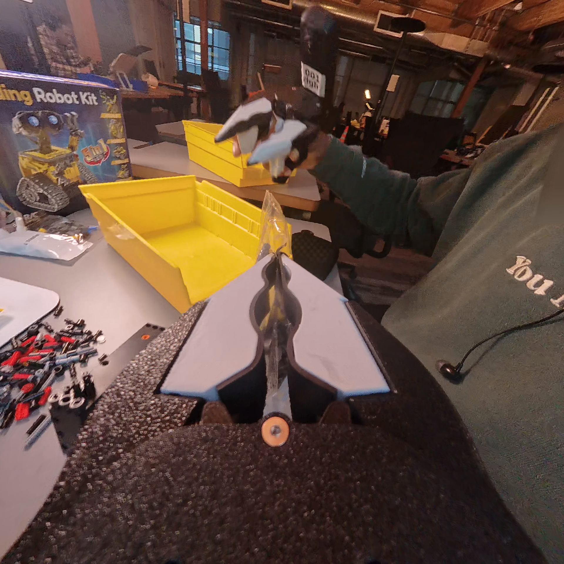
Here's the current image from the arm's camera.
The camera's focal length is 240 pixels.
Prompt: How far away does the spot at pixel (x=189, y=348) sit from the point where this was shot?
1. 5.1 cm
2. 7.6 cm
Response: 2

Prompt: I'm trying to tell which is farther from the camera, the spot at pixel (x=483, y=412) or the spot at pixel (x=82, y=28).
1. the spot at pixel (x=483, y=412)
2. the spot at pixel (x=82, y=28)
Response: 2

Prompt: How far off is the spot at pixel (x=182, y=177) from whoever took this picture?
1. 24.2 cm
2. 49.9 cm
3. 102.9 cm
Response: 2

Prompt: Camera distance of the spot at pixel (x=464, y=310)?
1. 42.0 cm
2. 23.6 cm
3. 132.5 cm
4. 74.6 cm
Response: 2

Prompt: In this image, which is closer: the spot at pixel (x=445, y=25) or the spot at pixel (x=58, y=436)?
1. the spot at pixel (x=445, y=25)
2. the spot at pixel (x=58, y=436)
Response: 2

Prompt: Next, the distance between the spot at pixel (x=445, y=25) and the spot at pixel (x=483, y=412).
1. 771.4 cm
2. 1383.6 cm
Response: 1

Prompt: What distance separates the spot at pixel (x=82, y=28) from the spot at pixel (x=189, y=348)?
1. 252.3 cm
2. 894.3 cm
3. 134.0 cm
4. 475.0 cm
Response: 4

